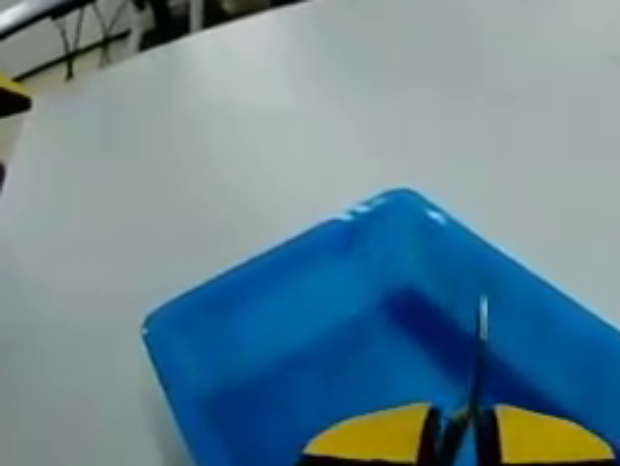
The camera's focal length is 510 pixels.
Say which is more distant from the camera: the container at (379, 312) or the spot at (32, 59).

spot at (32, 59)

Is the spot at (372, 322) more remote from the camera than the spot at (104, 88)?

No

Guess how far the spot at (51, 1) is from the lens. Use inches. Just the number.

27.8

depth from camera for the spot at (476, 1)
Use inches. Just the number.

23.6

